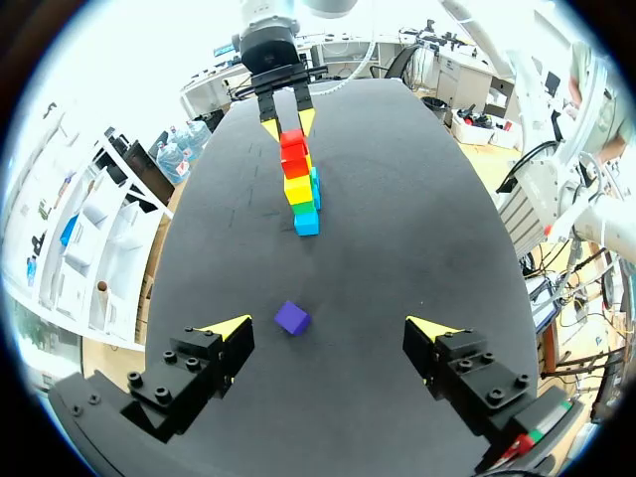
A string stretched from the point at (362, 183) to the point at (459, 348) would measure 33.0 cm.
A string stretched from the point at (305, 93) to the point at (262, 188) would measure 19.9 cm.
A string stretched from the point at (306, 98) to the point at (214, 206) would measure 27.7 cm.
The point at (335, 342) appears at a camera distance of 24.2 cm.
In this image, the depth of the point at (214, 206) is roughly 38.2 cm.
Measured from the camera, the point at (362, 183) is 35.7 cm away.
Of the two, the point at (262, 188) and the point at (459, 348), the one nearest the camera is the point at (459, 348).
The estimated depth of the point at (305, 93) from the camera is 24.8 cm.
